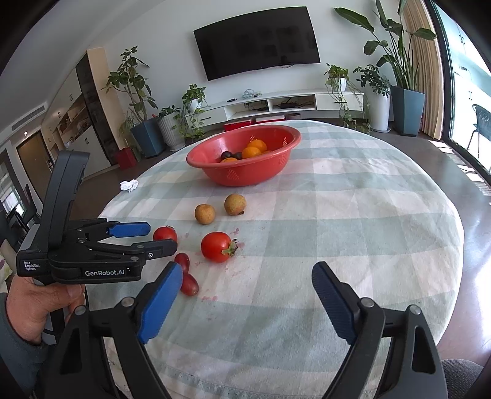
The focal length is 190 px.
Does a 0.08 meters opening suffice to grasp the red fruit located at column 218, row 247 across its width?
Yep.
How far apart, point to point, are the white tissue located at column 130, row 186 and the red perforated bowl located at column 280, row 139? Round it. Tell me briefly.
Around 0.36 meters.
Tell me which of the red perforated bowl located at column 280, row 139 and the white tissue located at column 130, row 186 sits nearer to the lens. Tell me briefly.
The nearer one is the red perforated bowl.
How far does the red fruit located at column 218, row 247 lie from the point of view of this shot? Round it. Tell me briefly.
It's about 0.18 meters away.
